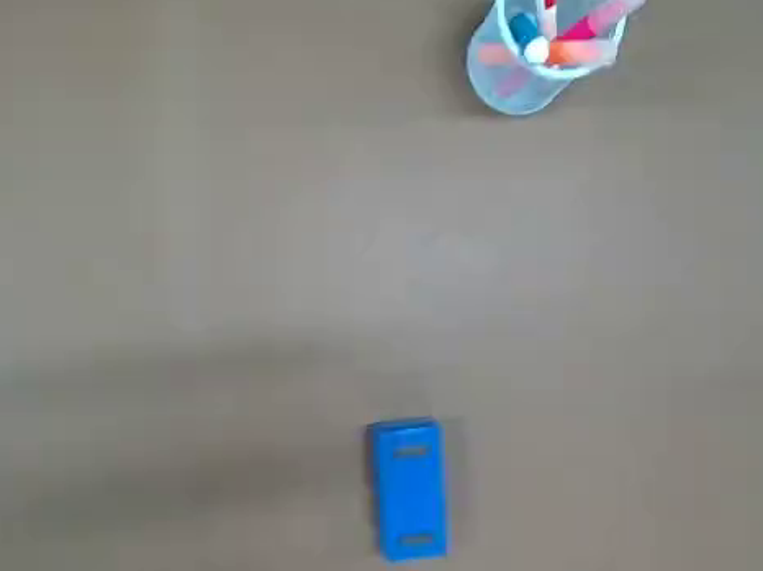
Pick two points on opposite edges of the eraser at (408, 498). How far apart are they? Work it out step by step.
Real size ~ 11.5 cm
Edges: (404, 420), (412, 560)
Apparent size = sqrt((412 - 404)**2 + (560 - 420)**2) = 140 px
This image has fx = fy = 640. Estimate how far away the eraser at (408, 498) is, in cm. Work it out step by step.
Depth = focal length * real size / apparent size = 640 * 11.5 / 140 = 52.6 cm
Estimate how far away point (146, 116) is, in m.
0.486
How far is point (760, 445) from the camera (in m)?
0.568
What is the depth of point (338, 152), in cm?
50.4
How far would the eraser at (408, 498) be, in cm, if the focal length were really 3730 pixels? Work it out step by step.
Depth = focal length * real size / apparent size = 3730 * 11.5 / 140 = 306.4 cm
